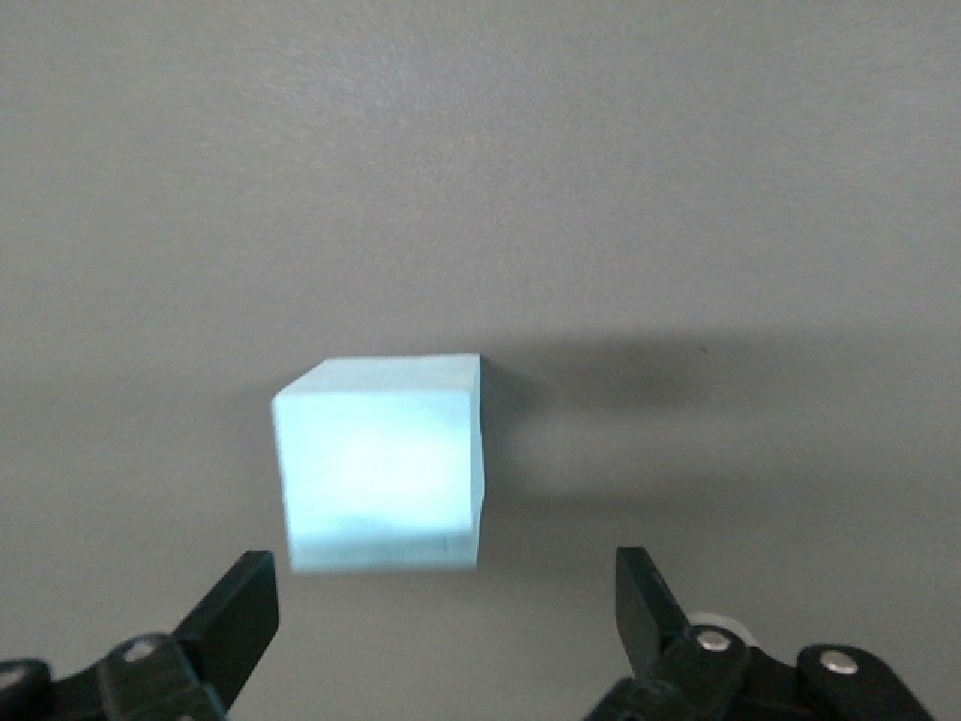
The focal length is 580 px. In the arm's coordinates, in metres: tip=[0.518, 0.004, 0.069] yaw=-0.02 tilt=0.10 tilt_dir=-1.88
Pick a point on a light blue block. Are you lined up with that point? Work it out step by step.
Light blue block: pixel (379, 434)
Spot straight below the gripper: (453, 558)
Gap right in the picture ≈ -0.021 m
Gap up in the picture ≈ 0.041 m
Picture right, in the arm's axes = (cos(yaw), sin(yaw)) = (cos(-0.02), sin(-0.02)) = (1.000, -0.020)
Picture up, in the arm's axes = (-sin(yaw), cos(yaw)) = (0.020, 1.000)
Move = gap right × picture right + gap up × picture up = -0.021 × (1.000, -0.020) + 0.041 × (0.020, 1.000) = (-0.020, 0.041) m
Target = tip + move = (0.518, 0.004) + (-0.020, 0.041) = (0.498, 0.045) m
Distance to move = √((-0.020)² + 0.041²) = 0.046 m
Lined up (within 0.02 m)? 0.046 ≥ 0.02, so no
